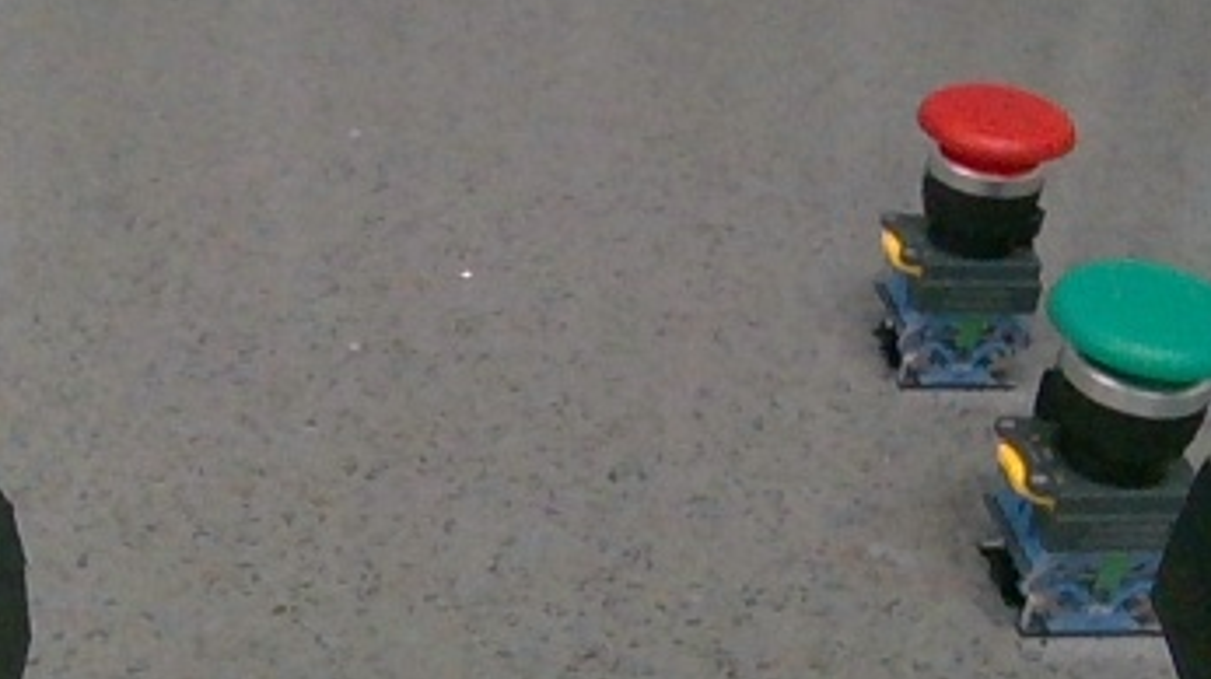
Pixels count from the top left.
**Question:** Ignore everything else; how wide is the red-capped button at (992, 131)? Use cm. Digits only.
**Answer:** 3.6

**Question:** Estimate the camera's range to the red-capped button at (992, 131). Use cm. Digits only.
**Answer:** 34.4

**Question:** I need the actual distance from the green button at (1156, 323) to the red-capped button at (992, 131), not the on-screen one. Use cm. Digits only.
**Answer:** 8.5

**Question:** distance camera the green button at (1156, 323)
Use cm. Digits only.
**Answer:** 27.0

